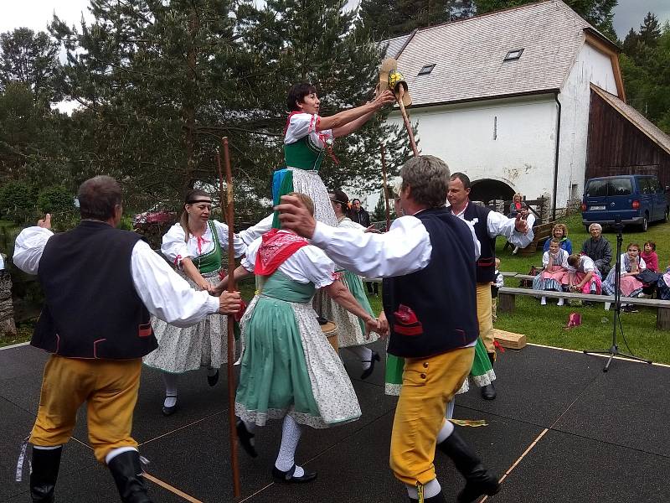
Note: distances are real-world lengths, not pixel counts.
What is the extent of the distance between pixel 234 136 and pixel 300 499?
677 cm

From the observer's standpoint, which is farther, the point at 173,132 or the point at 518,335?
the point at 173,132

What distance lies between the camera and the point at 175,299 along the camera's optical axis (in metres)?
2.36

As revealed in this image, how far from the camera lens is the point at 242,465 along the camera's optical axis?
3164 millimetres

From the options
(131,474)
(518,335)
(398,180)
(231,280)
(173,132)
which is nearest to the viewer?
(131,474)

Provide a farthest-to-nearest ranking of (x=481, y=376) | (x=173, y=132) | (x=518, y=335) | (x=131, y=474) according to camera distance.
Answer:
1. (x=173, y=132)
2. (x=518, y=335)
3. (x=481, y=376)
4. (x=131, y=474)

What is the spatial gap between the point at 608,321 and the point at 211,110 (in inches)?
261

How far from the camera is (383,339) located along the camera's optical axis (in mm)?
6008

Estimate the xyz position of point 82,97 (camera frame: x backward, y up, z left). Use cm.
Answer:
(-736, 219, 359)

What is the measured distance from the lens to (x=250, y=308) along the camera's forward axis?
304cm

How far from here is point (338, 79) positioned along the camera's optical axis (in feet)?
27.1

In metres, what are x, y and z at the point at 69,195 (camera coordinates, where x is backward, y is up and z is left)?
(-7.59, 0.82, 3.88)

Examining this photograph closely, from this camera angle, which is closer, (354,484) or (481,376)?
(354,484)

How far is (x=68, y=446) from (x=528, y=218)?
3.55 meters

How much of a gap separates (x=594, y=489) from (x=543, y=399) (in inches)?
50.6

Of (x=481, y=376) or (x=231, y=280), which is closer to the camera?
(x=231, y=280)

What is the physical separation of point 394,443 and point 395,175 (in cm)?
752

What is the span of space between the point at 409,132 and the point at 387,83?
47cm

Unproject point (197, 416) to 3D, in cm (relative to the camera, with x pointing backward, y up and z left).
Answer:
(-391, -124, 104)

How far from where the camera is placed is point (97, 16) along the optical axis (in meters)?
7.93

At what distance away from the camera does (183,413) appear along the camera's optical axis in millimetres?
3969

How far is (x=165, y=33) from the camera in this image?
7.52 meters

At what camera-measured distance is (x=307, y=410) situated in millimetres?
2793
